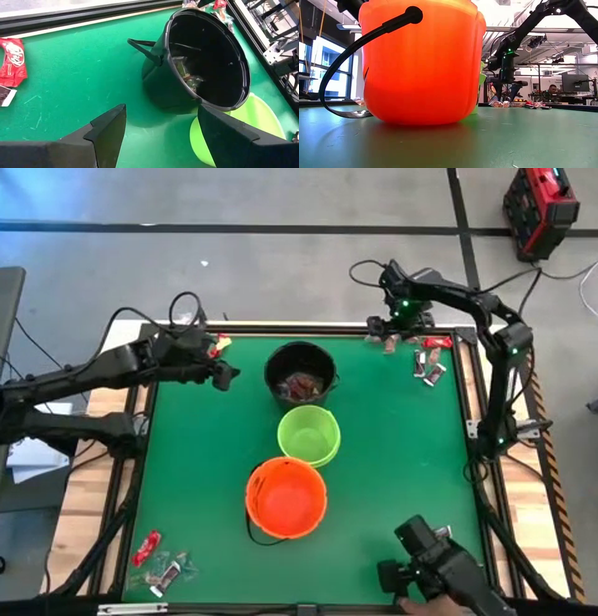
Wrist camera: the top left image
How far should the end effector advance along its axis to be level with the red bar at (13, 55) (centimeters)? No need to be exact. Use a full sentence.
The axial distance from the jaws to the red bar at (13, 55) is 13 cm.
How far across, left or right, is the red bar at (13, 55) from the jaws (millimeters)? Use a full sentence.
The side offset from the fingertips to the red bar at (13, 55) works out to 214 mm to the left.
